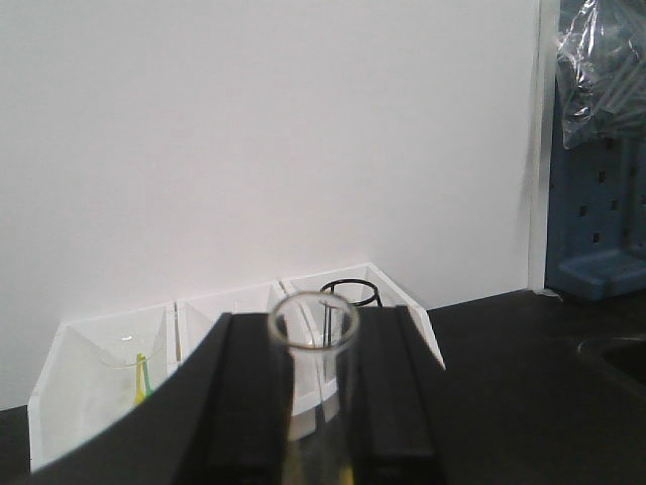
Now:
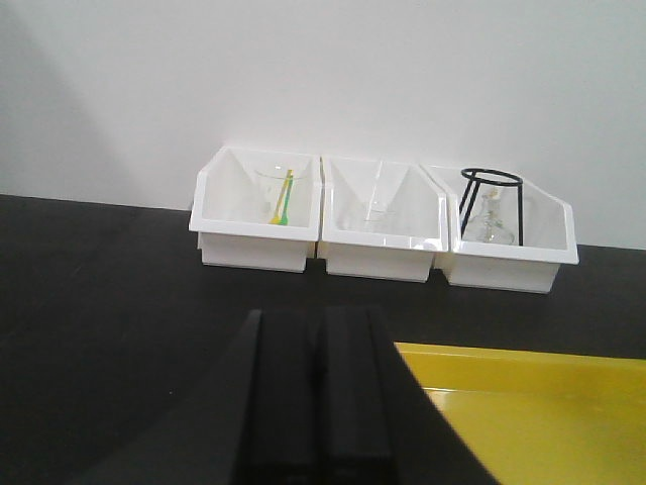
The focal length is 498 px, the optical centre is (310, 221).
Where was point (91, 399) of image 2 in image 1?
out of view
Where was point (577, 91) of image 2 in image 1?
[406, 177]
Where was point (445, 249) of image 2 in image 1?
[318, 400]
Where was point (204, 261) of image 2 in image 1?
out of view
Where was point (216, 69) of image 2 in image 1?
[29, 248]
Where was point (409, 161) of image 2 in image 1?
[269, 279]
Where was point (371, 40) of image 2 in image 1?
[197, 179]
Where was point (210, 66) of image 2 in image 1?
[21, 247]
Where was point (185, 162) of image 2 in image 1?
[20, 352]
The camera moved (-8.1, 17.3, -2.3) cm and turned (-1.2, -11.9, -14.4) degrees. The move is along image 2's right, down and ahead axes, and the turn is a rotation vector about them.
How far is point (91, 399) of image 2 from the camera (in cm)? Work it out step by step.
In image 1: out of view, so can't triangulate
Estimated depth ≈ 38.4 cm
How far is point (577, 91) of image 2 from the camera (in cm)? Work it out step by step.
In image 1: (406, 177)
Lens distortion: small
With the camera's turn undone = (406, 177) rotated by (1.2, 11.9, 14.4) degrees = (529, 204)
Parallax in y = 204 - 91 = 113 px
Pixels from centre = 204 - 221 = -17 px
Depth = (focal length × move down - pixels from centre × move ahead) / parallax = (498 × 17.3 - (-17) × (-2.3)) / 113 = (8615.4 - 39.1) / 113 = 8576.3 / 113 = 75.9 cm
